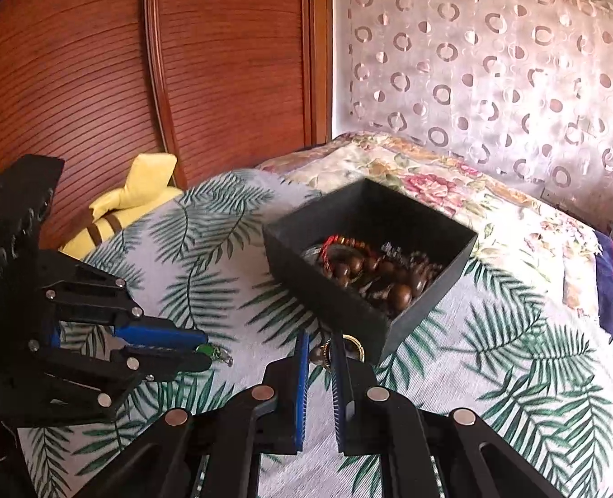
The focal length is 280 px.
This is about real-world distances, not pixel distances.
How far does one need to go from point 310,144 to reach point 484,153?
1216 millimetres

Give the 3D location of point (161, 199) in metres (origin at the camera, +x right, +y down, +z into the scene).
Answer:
(-0.354, -0.125, 0.609)

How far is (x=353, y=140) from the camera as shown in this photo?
3.998 feet

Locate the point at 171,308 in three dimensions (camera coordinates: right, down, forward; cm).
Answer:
(-12.4, 5.2, 23.0)

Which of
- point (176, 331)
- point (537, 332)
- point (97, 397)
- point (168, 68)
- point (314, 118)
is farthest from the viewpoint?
point (314, 118)

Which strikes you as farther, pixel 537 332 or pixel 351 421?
pixel 537 332

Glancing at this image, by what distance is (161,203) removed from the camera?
1.995 ft

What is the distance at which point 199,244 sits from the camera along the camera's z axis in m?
0.300

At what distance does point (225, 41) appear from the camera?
75.6 cm

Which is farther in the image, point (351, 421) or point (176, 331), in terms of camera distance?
point (176, 331)

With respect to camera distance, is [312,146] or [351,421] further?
[312,146]

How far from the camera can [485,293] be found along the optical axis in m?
0.220

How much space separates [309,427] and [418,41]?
2123 millimetres

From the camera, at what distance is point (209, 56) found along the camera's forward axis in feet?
2.442

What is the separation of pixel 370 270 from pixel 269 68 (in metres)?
1.080

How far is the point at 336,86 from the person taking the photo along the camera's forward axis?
2.011 m

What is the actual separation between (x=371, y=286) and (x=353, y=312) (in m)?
0.059

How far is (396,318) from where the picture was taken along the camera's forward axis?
144 millimetres

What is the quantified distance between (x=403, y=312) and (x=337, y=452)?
3.73 inches

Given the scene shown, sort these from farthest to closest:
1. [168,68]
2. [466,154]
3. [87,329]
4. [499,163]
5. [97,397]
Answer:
1. [466,154]
2. [499,163]
3. [168,68]
4. [87,329]
5. [97,397]

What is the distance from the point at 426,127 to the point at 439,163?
81.0 centimetres

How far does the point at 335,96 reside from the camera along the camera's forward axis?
81.25 inches

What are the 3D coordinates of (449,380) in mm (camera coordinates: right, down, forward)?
(101, 92, 162)
